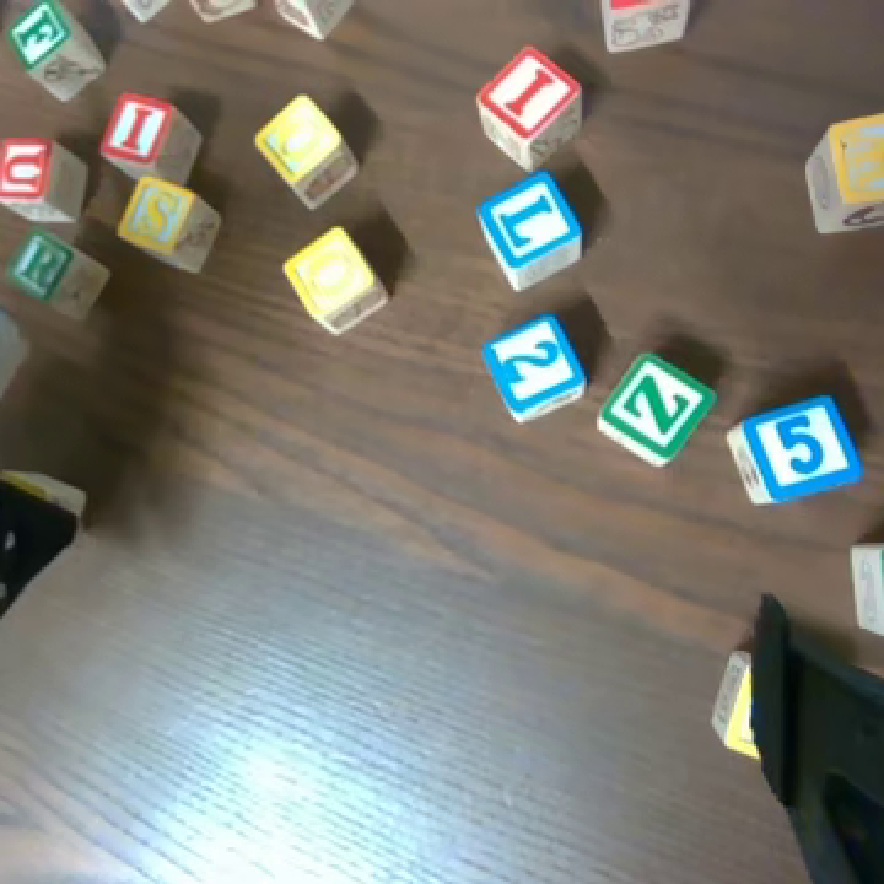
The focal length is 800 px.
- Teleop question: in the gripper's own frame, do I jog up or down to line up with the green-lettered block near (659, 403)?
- It's down in the gripper's frame.
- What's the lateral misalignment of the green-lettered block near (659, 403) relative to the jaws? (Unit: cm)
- Around 11.8 centimeters to the right.
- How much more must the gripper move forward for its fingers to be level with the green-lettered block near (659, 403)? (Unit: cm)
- Roughly 19.2 centimeters.
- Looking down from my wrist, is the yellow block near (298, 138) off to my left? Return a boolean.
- true
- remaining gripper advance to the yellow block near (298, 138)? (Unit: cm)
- Something like 28.8 centimeters.
